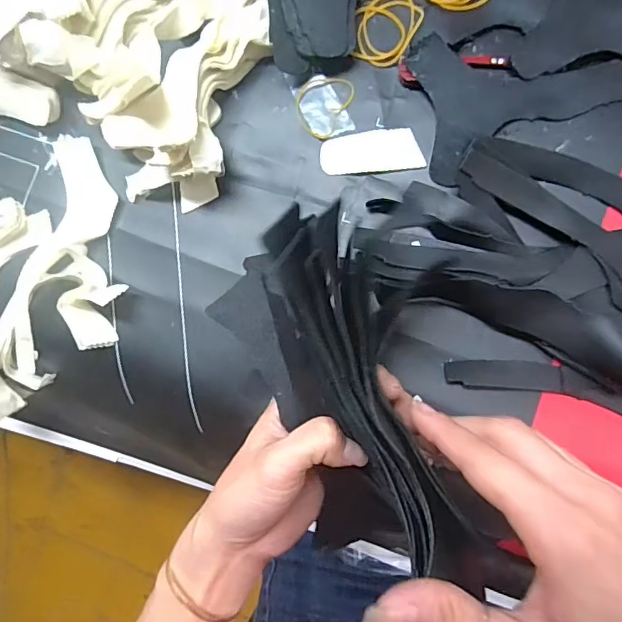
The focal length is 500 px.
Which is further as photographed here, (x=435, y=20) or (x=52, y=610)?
(x=52, y=610)

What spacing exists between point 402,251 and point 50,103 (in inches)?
10.92

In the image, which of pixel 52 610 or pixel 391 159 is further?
pixel 52 610

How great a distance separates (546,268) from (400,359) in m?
0.11

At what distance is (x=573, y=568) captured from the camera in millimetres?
173

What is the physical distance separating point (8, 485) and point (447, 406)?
3.877 feet

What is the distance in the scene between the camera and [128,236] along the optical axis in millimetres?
370

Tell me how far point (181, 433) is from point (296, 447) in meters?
0.16

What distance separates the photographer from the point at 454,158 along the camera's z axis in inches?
13.07

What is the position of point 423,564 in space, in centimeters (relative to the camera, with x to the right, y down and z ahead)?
(4.7, 10.7, 21.2)

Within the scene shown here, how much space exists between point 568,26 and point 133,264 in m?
0.34

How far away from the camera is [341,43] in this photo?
1.101 ft

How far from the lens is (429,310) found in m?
0.34

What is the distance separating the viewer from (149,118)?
1.142 feet

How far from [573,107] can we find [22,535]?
134.5 centimetres

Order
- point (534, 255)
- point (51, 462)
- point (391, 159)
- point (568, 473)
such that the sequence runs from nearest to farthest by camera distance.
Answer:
point (568, 473), point (534, 255), point (391, 159), point (51, 462)

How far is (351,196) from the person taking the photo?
34.7cm

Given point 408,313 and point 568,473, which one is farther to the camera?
point 408,313

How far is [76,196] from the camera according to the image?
0.37m

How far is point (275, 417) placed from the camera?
0.27 m

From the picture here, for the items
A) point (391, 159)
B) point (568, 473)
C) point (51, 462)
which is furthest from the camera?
point (51, 462)

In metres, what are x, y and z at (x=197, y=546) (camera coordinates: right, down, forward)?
(-0.060, 0.125, 0.267)

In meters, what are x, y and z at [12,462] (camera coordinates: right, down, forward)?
(-0.672, 0.341, 1.130)
